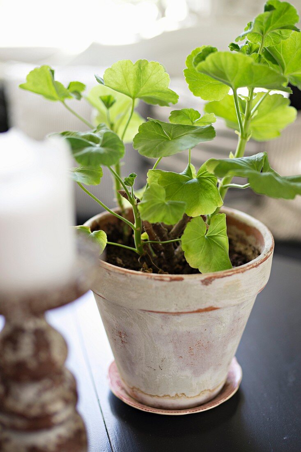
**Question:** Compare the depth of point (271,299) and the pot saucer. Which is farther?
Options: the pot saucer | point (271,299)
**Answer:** point (271,299)

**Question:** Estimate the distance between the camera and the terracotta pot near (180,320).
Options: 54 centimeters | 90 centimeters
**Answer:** 54 centimeters

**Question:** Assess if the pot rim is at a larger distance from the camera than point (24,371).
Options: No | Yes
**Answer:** Yes

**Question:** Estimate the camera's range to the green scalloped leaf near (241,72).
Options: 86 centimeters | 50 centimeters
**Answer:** 50 centimeters

